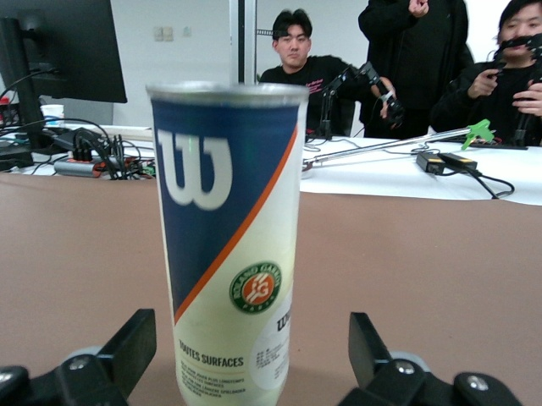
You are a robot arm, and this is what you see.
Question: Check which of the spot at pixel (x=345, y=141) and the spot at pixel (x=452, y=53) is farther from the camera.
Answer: It's the spot at pixel (x=452, y=53).

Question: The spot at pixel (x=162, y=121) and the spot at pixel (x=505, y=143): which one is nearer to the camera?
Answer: The spot at pixel (x=162, y=121) is closer to the camera.

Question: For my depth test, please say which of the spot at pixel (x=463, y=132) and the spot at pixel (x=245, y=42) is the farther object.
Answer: The spot at pixel (x=463, y=132).

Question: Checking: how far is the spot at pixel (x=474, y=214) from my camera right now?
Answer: It's 22.2 inches away.

